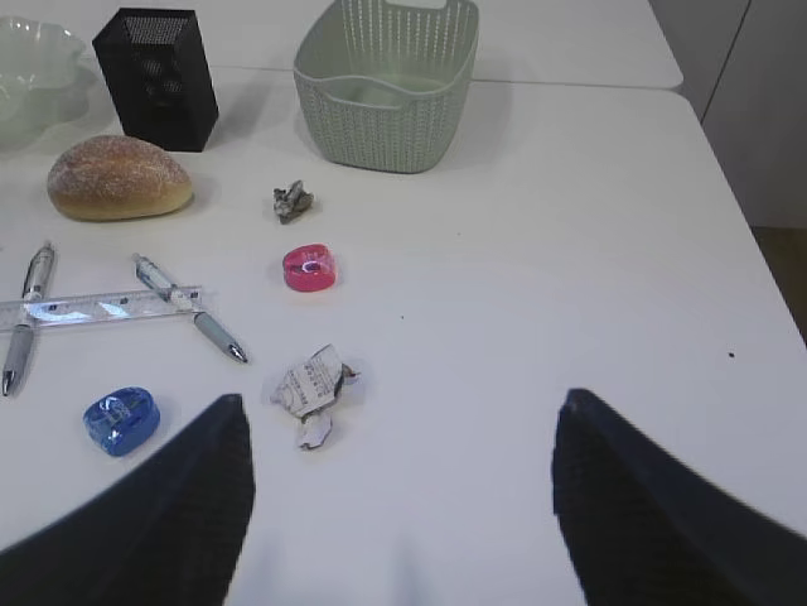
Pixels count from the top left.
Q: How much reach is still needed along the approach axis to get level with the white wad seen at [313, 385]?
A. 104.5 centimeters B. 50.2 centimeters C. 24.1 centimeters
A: C. 24.1 centimeters
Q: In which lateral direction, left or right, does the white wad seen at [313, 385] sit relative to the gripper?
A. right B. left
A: B. left
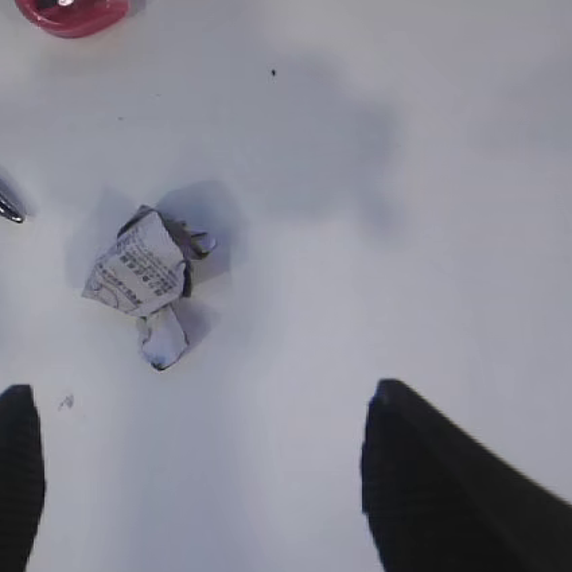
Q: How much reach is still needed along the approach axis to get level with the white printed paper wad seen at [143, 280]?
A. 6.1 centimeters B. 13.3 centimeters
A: B. 13.3 centimeters
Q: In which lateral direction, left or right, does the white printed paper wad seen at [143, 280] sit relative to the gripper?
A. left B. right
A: A. left
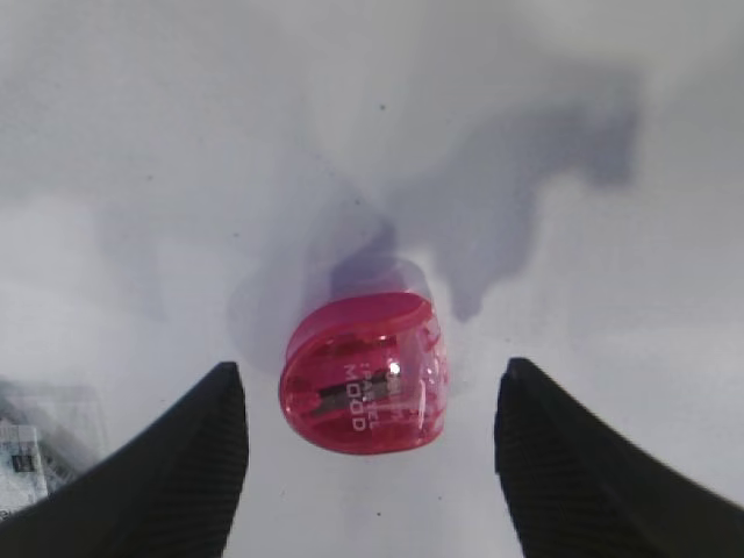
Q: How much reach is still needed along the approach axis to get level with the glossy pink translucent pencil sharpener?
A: 1.1 centimeters
